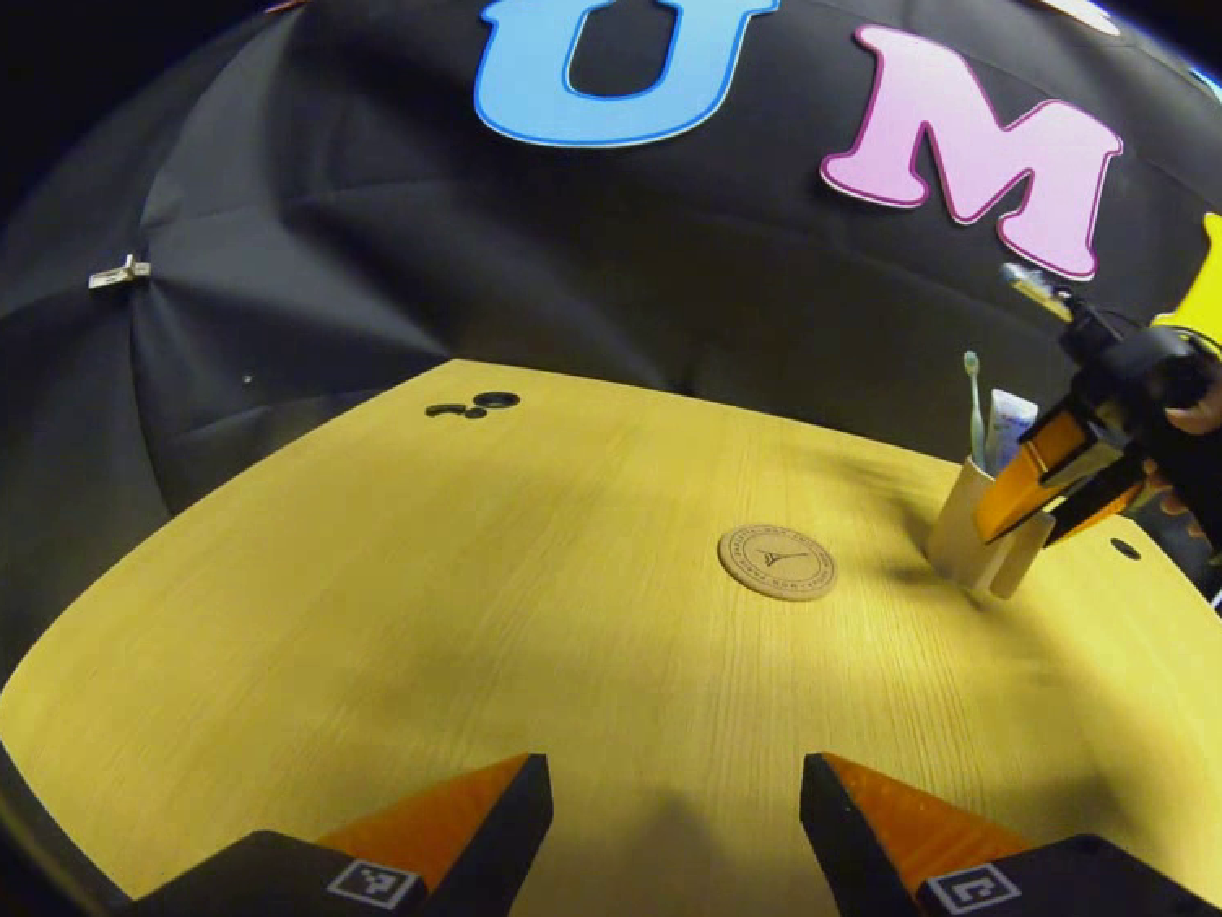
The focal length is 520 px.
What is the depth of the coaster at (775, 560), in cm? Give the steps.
Actual size ≈ 8.9 cm
Opposite edges: (716, 547), (836, 577)
Size in the image = √((836 − 716)² + (577 − 547)²) = 124 px
Depth = focal length × actual size / size in the image = 520 × 8.9 / 124 = 37.3 cm
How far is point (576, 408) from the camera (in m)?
0.535
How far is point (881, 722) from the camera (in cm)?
24.9
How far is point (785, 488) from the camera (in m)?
0.466
